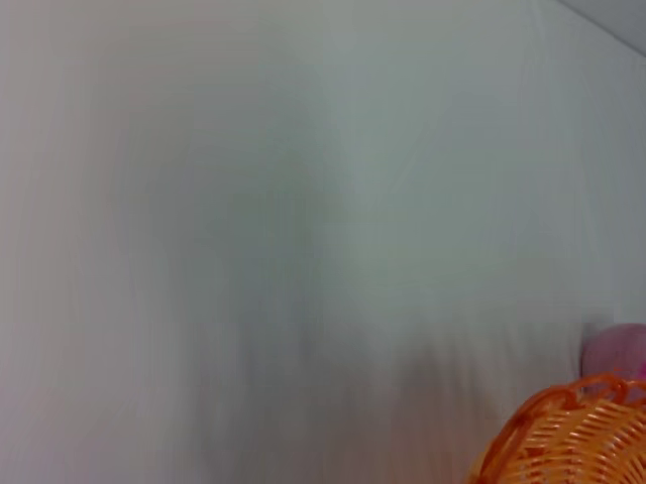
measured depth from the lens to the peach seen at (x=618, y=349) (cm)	30.7
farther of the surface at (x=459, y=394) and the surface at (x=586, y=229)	surface at (x=586, y=229)
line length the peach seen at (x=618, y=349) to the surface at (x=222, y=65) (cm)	23.2
